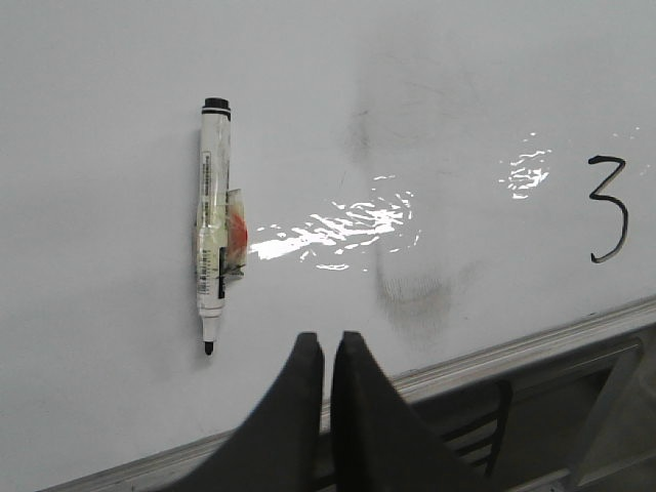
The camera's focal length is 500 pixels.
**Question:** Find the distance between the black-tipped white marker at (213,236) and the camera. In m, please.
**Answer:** 0.269 m.

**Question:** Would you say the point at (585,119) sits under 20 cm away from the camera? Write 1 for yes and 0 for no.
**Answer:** 0

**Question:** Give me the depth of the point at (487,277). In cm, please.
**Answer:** 32.8 cm.

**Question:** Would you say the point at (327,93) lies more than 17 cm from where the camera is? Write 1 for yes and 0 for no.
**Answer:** 1

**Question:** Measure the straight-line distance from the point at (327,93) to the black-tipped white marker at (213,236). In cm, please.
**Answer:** 11.0 cm.

